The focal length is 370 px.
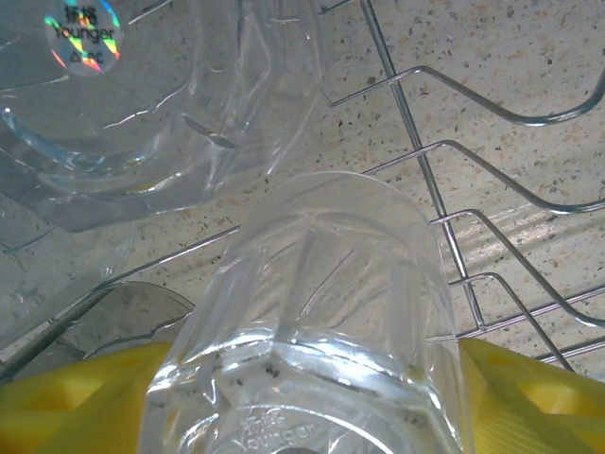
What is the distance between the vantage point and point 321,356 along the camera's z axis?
7.4 centimetres

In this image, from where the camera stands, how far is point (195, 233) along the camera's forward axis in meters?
0.191

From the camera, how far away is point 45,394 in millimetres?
70

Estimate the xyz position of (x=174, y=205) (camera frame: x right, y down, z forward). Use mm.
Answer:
(-65, -11, 186)

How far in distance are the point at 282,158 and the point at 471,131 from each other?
0.291ft

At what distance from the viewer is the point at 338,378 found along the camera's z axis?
0.072m

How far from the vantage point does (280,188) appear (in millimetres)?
179

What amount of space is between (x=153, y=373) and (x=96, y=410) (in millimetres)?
18

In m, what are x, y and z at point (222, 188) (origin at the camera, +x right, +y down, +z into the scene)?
(-0.040, -0.019, 0.183)

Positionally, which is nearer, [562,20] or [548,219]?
[562,20]

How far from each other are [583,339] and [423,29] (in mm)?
180

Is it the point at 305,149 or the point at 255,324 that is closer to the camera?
the point at 255,324

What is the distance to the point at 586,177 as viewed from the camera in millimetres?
172

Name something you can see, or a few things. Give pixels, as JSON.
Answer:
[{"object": "clear faceted plastic tumbler", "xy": [321, 312]}]

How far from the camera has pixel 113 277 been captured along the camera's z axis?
0.659 ft

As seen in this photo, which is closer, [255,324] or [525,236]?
[255,324]

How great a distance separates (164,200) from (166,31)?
0.078m

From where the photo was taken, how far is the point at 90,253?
7.77 inches
